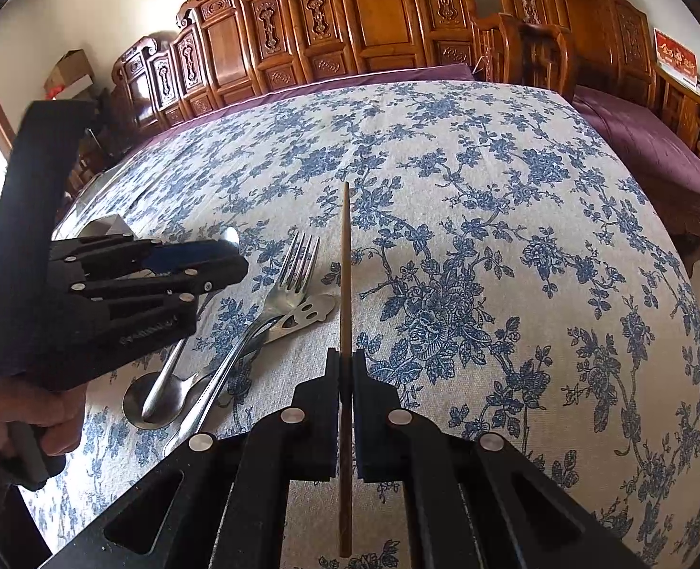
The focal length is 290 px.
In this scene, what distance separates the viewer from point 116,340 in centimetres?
8.1

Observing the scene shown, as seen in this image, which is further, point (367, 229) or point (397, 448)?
point (367, 229)

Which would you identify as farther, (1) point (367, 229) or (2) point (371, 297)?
(1) point (367, 229)

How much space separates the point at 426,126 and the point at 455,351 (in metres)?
0.268

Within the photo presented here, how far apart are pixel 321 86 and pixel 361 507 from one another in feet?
3.641

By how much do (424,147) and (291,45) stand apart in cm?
107.1

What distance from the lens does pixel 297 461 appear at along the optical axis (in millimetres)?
63

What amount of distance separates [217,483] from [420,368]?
0.370 feet

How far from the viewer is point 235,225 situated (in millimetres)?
255

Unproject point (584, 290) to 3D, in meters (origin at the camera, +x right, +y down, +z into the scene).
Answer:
(0.148, 0.004, 0.142)

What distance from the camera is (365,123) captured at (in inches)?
13.04

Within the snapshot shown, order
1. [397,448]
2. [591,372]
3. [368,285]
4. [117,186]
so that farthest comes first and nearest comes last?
1. [117,186]
2. [368,285]
3. [591,372]
4. [397,448]

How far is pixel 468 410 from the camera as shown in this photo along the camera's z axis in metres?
0.125

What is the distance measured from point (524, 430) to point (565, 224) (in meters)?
0.154

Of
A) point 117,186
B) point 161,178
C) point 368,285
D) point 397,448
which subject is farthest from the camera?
point 117,186

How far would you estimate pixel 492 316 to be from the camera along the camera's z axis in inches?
5.93

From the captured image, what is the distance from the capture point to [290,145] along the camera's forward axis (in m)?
0.337

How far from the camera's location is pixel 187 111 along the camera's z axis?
117.6cm

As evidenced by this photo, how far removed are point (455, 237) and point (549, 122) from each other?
270 mm

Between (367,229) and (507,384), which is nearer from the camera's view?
(507,384)

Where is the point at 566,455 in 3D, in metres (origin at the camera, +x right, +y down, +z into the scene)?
(0.105, 0.083, 0.095)

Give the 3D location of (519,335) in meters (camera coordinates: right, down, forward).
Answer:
(0.093, 0.028, 0.140)

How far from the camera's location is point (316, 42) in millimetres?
858
